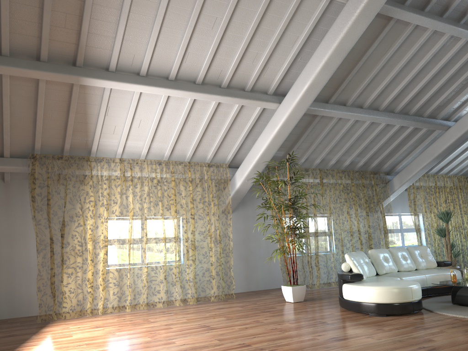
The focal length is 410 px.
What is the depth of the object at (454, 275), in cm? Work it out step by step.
Endpoints: (451, 269), (454, 283)
Real size ≈ 20.6 cm
Size in the image = √((454 − 451)² + (283 − 269)²) = 14 px
Distance from the camera = focal length × real size / size in the image = 410 × 20.6 / 14 = 603.3 cm
